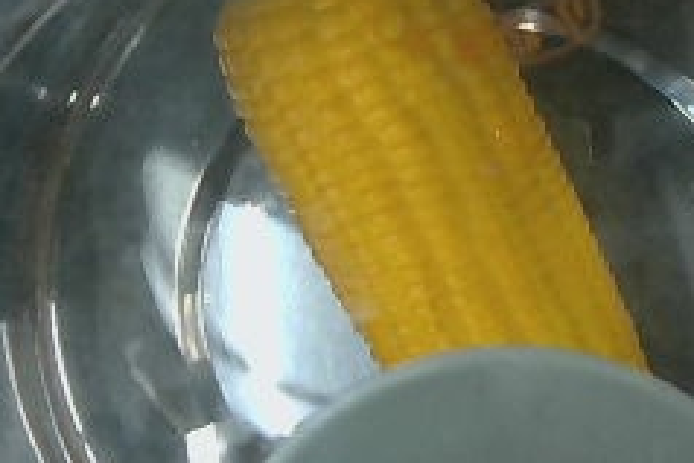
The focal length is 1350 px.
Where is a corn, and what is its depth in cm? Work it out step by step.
Location: (374, 77)
Edge pixels: (304, 234), (543, 126)
Size in pixels = √((543 - 304)² + (234 - 126)²) = 262 px
Physical size ≈ 4.9 cm
Distance from the camera = focal length × physical size / size in pixels = 1350 × 4.9 / 262 = 25.2 cm
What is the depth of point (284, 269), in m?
0.28
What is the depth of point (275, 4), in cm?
23.6
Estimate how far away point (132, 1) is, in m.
0.22
